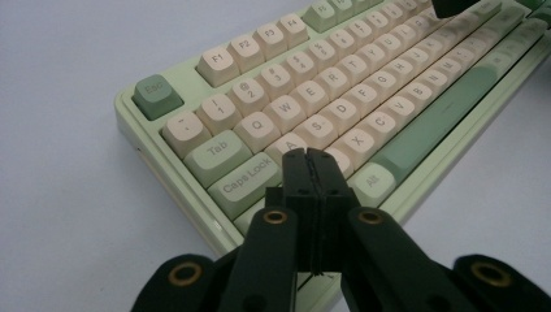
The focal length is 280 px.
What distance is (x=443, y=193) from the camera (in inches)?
6.33

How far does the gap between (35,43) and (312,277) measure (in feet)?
0.824

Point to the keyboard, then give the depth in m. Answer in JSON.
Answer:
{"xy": [338, 98], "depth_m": 0.158}

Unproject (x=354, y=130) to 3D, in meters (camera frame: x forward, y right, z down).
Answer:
(0.144, 0.040, -0.013)

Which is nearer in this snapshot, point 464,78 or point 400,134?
point 400,134

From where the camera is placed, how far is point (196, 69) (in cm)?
16.0

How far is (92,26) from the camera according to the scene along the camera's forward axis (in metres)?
0.222

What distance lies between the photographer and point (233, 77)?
0.159 meters

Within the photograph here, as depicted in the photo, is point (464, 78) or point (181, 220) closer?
point (181, 220)

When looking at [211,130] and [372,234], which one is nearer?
[372,234]

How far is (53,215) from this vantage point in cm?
13.9

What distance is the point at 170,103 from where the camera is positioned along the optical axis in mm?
141

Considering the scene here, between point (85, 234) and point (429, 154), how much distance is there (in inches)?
7.00

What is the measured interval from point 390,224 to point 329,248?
0.060ft

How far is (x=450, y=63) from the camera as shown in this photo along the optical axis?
0.596ft

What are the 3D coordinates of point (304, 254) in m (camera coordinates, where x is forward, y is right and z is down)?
(0.077, 0.008, 0.027)

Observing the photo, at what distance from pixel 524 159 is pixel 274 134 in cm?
16.5

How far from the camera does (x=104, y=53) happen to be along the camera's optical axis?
0.206 metres
